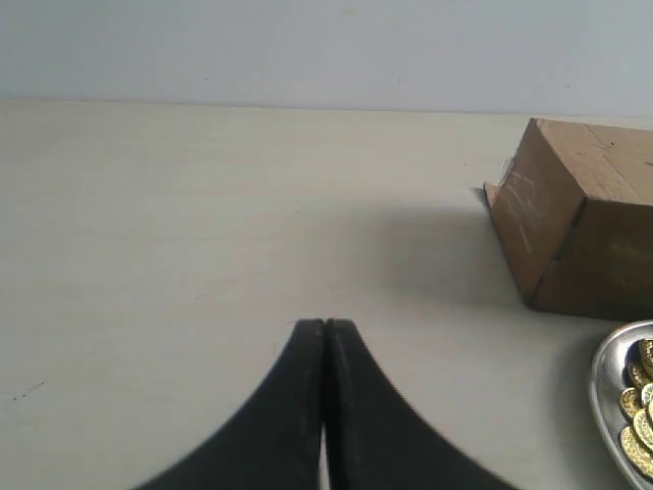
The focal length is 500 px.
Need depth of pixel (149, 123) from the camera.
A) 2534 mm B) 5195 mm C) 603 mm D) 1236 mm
C
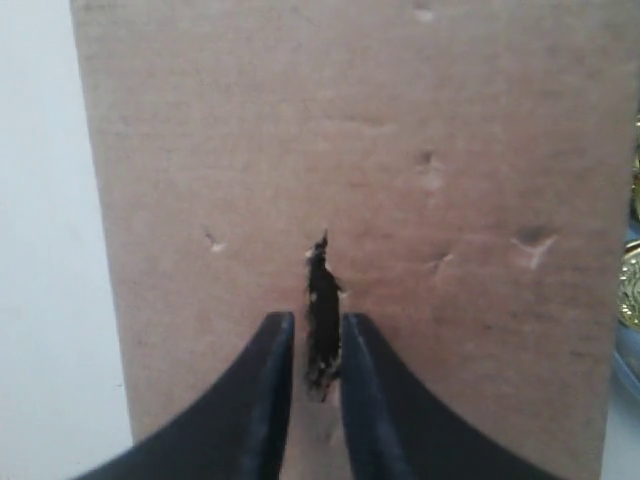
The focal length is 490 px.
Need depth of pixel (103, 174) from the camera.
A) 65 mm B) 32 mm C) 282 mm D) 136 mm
D
